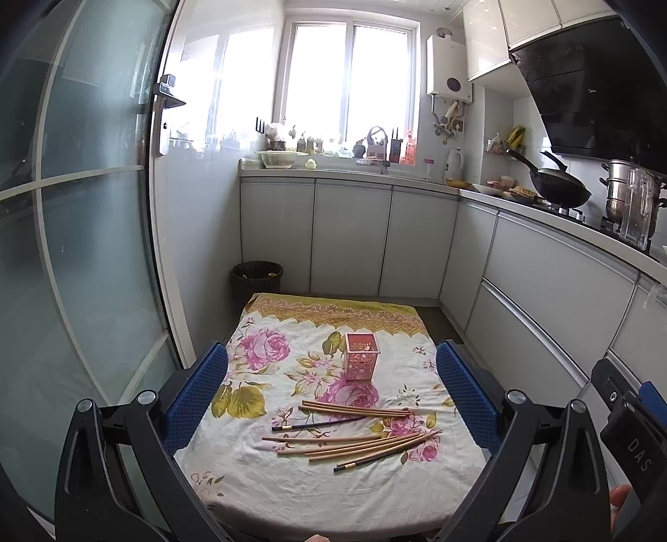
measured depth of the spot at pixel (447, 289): 56.7in
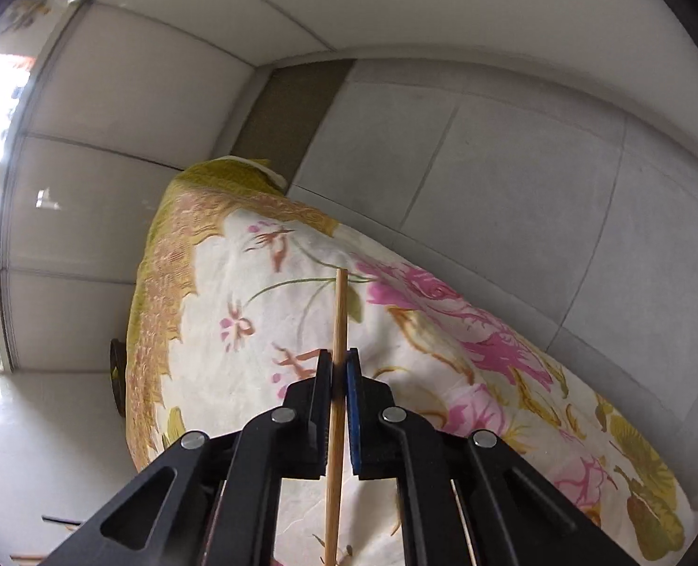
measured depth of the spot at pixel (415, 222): 18.1in
